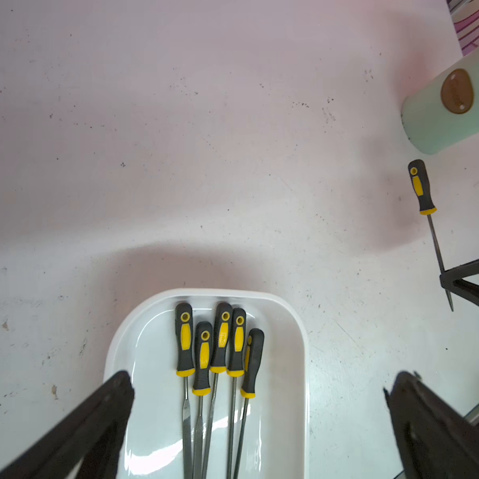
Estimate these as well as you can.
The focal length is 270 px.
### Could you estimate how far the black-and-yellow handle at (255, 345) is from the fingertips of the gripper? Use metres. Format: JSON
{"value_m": 0.183}

